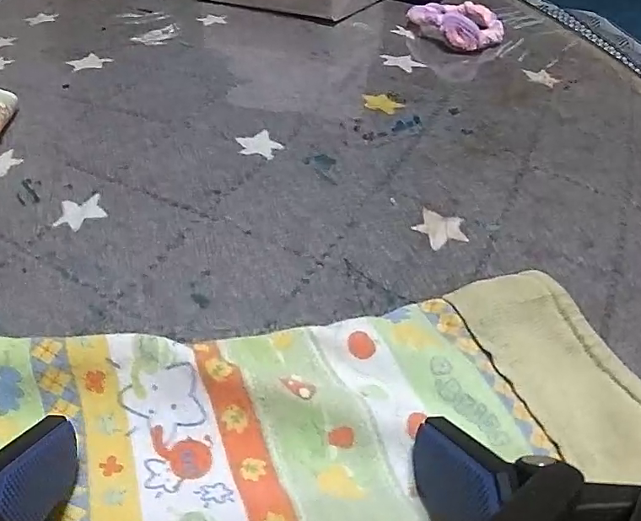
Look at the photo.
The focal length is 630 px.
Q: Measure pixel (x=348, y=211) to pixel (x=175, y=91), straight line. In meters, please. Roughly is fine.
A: 0.14 meters
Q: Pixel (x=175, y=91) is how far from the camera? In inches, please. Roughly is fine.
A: 13 inches
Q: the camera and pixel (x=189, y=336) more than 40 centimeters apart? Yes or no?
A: No
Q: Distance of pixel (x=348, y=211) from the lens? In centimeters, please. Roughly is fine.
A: 25 centimeters
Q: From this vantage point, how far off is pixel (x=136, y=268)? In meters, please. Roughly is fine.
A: 0.22 meters
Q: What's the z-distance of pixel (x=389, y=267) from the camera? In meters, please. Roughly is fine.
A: 0.23 meters
